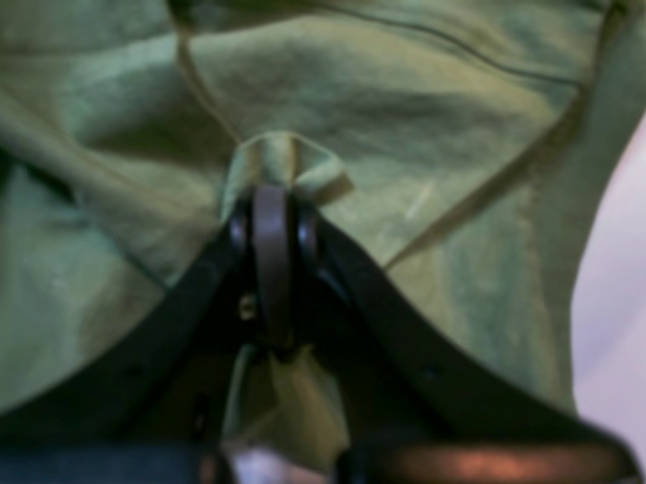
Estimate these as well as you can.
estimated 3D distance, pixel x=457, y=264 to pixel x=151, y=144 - 0.101 m
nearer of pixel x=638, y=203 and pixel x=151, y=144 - Pixel x=151, y=144
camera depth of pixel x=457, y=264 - 0.120 m
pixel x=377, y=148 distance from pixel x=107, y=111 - 0.081 m
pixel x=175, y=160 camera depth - 0.108 m
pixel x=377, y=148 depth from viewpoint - 0.118 m
